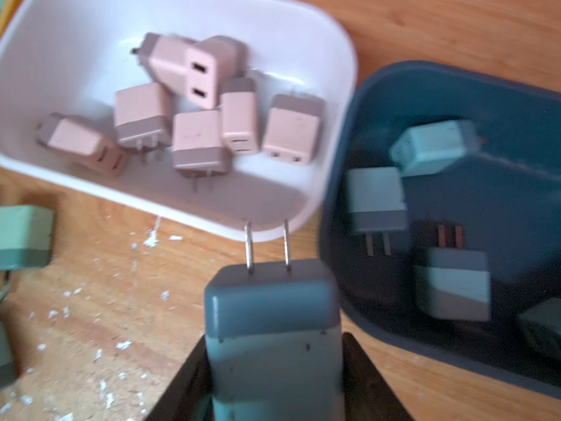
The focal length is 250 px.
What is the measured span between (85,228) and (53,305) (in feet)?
0.20

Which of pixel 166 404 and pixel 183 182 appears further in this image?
pixel 183 182

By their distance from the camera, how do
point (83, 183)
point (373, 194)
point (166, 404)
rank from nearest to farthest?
1. point (166, 404)
2. point (83, 183)
3. point (373, 194)

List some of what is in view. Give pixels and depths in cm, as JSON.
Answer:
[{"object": "pink plugs", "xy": [198, 138], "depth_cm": 19.8}, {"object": "white tray", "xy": [80, 40], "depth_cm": 21.6}, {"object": "dark blue tray", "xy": [551, 185], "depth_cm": 21.4}, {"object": "light blue plug", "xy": [272, 307], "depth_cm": 7.8}]

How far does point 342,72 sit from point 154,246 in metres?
0.19

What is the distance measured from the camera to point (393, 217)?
0.18 m

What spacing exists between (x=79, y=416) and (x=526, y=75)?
0.47 meters

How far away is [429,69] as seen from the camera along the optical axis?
0.16 m

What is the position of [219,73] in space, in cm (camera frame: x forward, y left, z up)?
(18.8, 4.6, 9.6)

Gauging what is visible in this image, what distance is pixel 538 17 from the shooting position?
25.1cm

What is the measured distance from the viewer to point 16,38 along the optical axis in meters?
0.18

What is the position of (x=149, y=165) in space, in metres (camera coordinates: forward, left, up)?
(0.225, 0.118, 0.038)

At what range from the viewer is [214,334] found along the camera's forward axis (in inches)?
3.10

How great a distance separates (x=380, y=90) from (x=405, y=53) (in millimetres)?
109

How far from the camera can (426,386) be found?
0.635 ft

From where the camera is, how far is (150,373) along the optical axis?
0.643 ft

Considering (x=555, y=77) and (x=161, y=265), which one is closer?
(x=161, y=265)

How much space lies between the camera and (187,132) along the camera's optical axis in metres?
0.20
